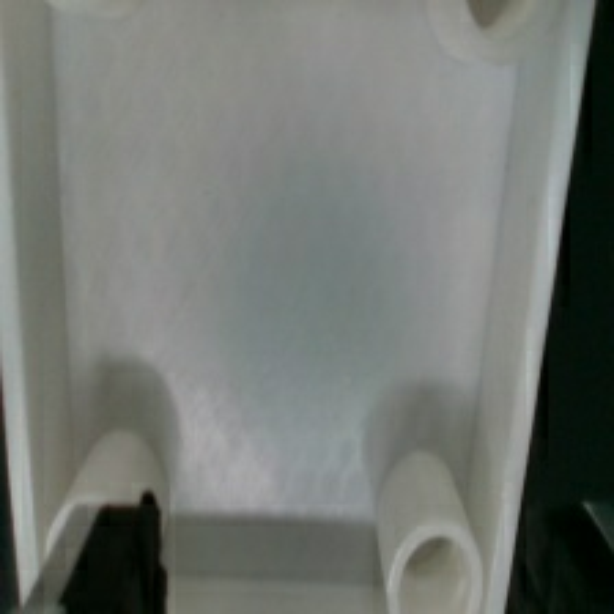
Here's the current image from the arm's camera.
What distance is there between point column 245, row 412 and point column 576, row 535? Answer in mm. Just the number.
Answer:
113
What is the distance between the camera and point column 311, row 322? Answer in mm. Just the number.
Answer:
158
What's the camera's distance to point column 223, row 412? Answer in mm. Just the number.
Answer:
162
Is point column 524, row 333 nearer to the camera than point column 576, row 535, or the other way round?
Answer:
point column 576, row 535
